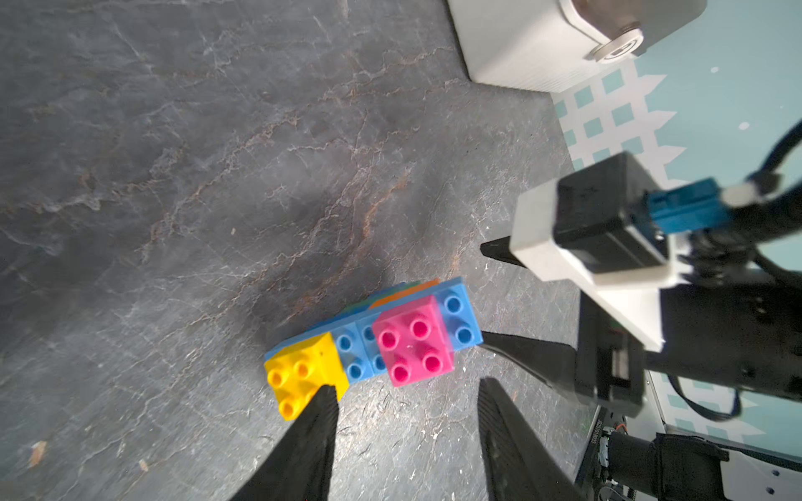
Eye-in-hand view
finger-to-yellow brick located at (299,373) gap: 7.2 centimeters
